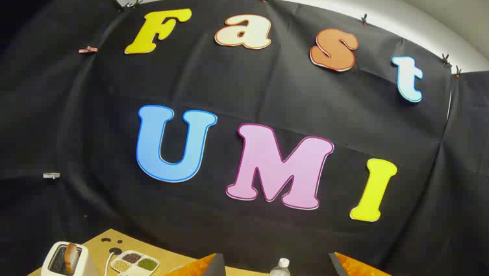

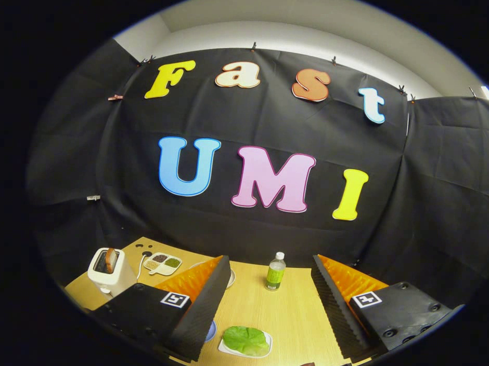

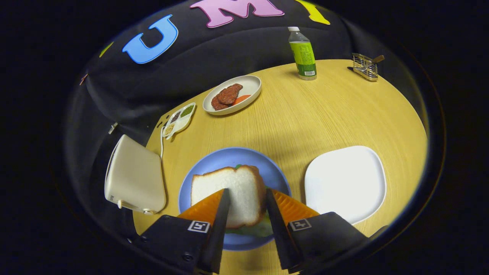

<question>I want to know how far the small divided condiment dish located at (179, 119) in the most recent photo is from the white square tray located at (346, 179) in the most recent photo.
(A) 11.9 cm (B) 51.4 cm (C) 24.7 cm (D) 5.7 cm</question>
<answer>B</answer>
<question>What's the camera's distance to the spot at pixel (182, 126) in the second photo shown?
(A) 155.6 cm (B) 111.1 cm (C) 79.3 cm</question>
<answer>C</answer>
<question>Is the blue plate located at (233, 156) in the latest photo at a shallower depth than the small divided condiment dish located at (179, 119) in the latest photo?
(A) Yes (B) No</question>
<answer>A</answer>
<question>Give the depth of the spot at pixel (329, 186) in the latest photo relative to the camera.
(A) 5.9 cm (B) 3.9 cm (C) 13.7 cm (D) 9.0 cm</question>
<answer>C</answer>
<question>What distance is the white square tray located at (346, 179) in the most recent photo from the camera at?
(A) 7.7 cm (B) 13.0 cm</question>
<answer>B</answer>
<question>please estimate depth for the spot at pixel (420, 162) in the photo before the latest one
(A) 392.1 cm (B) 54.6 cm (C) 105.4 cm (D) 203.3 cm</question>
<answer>B</answer>
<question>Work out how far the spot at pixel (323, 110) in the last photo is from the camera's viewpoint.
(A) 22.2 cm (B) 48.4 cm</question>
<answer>A</answer>
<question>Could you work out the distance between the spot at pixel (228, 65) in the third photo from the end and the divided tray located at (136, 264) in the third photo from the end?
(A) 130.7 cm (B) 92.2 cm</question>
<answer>B</answer>
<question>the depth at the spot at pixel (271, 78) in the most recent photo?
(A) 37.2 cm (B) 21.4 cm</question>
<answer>A</answer>
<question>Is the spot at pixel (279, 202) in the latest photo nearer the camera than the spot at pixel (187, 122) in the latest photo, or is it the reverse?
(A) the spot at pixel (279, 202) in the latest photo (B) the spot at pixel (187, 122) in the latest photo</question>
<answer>A</answer>
